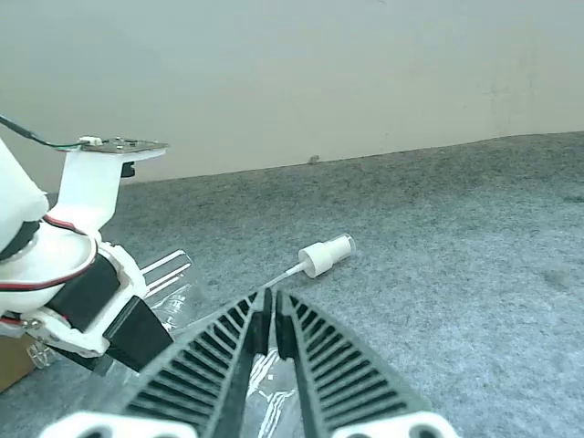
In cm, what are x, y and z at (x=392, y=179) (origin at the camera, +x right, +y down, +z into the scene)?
(9.1, -4.0, 41.1)

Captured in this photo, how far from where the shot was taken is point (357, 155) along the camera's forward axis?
46.4 cm

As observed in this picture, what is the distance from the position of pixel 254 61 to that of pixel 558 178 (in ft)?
1.010

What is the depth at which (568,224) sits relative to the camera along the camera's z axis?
323 mm

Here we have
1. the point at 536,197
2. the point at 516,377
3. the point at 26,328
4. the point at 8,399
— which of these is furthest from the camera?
the point at 536,197

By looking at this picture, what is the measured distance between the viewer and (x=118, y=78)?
415 millimetres

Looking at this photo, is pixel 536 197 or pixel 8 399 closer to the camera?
pixel 8 399

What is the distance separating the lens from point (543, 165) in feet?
1.303

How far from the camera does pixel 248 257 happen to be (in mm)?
339

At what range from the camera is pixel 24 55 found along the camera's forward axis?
40.1cm

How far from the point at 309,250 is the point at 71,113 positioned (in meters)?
0.313

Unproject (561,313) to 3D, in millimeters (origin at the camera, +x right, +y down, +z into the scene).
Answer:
(161, 58, 255)

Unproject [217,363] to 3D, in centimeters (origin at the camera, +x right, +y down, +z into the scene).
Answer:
(-2.0, 3.4, 9.7)

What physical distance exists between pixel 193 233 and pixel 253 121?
0.142m

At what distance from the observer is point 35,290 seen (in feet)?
0.529

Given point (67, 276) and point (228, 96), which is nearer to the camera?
point (67, 276)

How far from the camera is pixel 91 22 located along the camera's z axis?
0.385 metres

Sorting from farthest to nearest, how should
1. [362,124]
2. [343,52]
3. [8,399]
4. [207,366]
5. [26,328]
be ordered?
[362,124] → [343,52] → [8,399] → [26,328] → [207,366]

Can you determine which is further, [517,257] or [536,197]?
[536,197]

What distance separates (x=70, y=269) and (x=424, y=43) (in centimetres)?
36.6

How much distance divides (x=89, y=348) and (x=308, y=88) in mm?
325

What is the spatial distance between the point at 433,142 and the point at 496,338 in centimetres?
26.1

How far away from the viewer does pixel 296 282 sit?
0.307m
